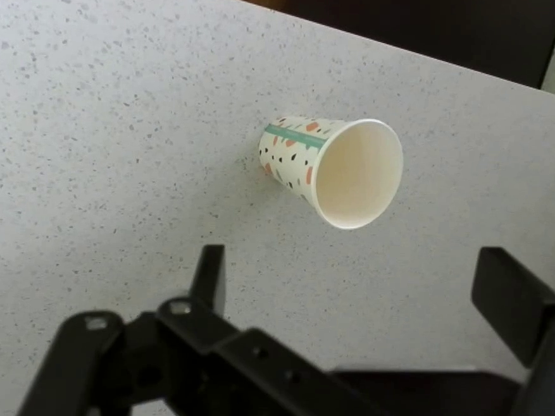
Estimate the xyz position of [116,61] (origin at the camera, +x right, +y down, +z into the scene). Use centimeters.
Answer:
(-12.1, -11.0, 34.6)

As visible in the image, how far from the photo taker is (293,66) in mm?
425

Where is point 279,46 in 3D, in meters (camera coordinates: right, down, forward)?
(0.001, -0.142, 0.411)

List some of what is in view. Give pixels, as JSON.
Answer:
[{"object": "paper cup", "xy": [330, 167]}]

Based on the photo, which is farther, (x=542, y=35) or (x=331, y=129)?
(x=542, y=35)

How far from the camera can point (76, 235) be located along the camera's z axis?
371 mm

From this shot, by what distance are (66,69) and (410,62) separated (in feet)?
1.107

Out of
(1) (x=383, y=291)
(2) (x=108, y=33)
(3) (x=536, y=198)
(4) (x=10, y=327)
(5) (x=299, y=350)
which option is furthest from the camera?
(3) (x=536, y=198)

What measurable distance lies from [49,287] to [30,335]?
0.045m

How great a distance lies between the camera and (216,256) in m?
0.146

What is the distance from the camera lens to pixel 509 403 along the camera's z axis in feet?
0.287

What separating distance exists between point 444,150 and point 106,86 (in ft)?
1.298

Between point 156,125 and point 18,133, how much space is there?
101 mm

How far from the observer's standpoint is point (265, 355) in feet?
0.296

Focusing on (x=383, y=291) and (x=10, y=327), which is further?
(x=383, y=291)

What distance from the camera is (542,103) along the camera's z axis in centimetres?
63.3

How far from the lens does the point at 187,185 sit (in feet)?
1.337

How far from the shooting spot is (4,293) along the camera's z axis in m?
0.356
